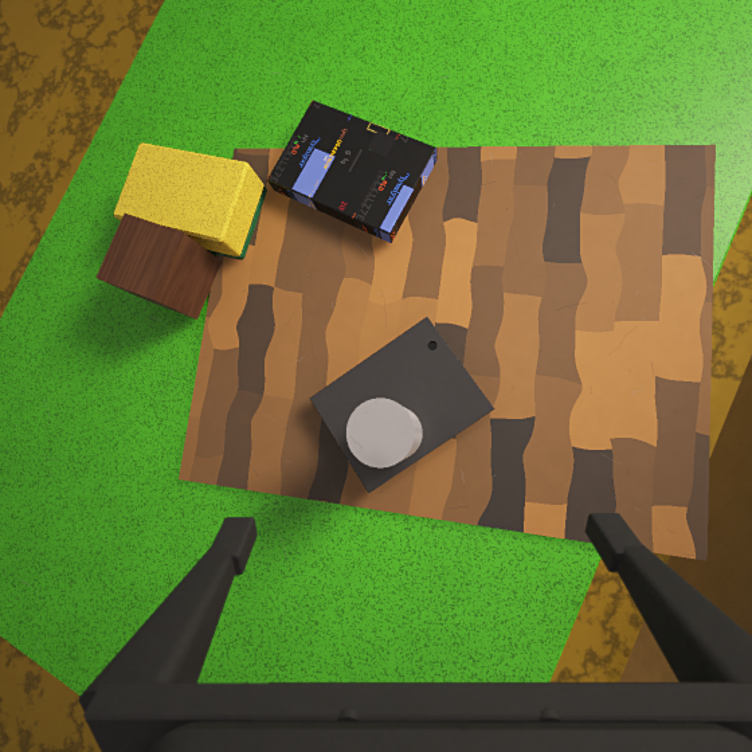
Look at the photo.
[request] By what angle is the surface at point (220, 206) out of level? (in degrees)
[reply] 0°
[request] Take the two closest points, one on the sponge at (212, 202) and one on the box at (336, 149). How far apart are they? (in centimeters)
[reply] 0.6 centimeters
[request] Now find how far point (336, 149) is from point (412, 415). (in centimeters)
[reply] 22.1 centimeters
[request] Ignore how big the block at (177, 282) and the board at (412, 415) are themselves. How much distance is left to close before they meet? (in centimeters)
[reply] 12.3 centimeters
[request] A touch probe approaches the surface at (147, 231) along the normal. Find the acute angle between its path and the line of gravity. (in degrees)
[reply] 0°
